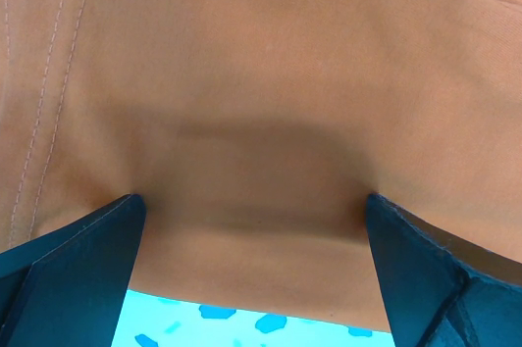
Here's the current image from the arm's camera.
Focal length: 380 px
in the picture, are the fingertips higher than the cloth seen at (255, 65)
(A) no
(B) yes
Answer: A
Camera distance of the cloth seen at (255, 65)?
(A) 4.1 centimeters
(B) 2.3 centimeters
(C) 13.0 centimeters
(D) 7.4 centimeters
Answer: C
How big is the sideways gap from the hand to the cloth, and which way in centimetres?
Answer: Right by 0.2 centimeters
